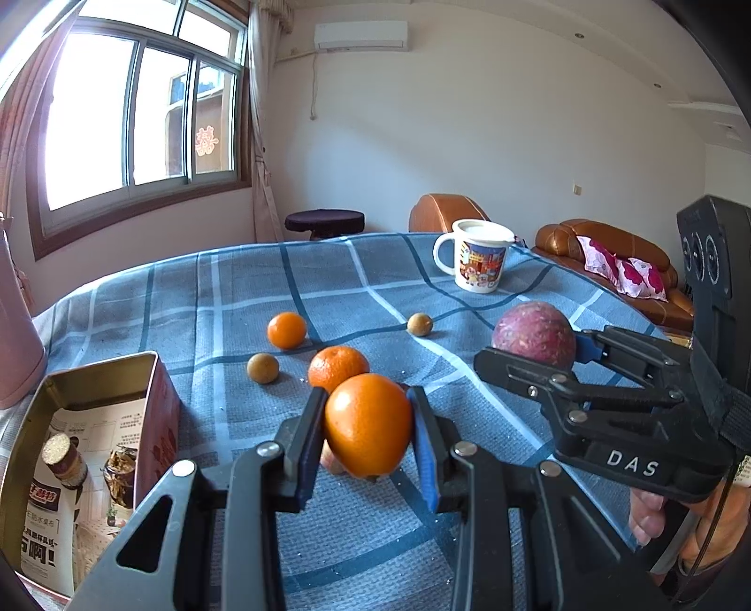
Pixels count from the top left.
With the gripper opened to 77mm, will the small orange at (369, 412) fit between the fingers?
yep
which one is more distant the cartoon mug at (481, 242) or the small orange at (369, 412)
the cartoon mug
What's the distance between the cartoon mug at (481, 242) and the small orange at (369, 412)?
approx. 35.0cm
